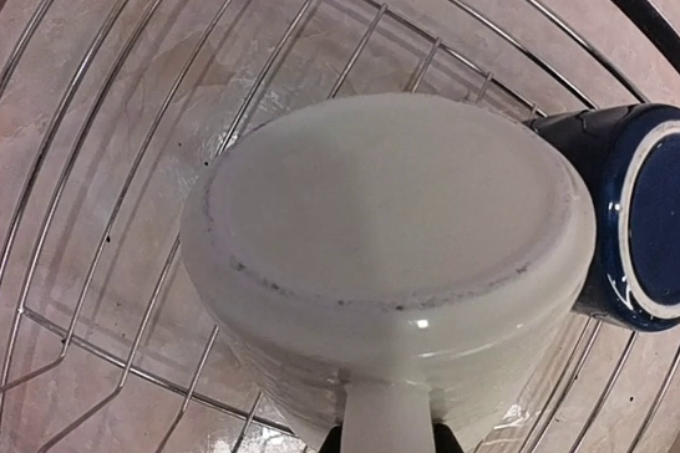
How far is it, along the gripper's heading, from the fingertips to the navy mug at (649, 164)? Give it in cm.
5.7 centimeters.
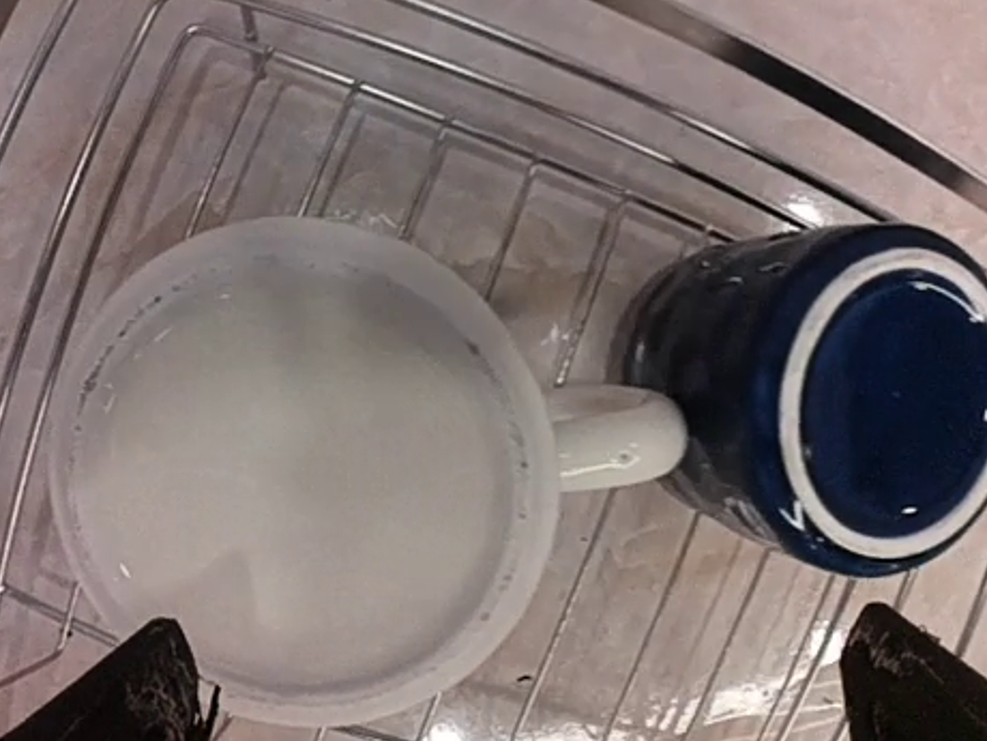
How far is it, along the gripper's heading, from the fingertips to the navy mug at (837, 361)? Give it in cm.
6.5 centimeters.
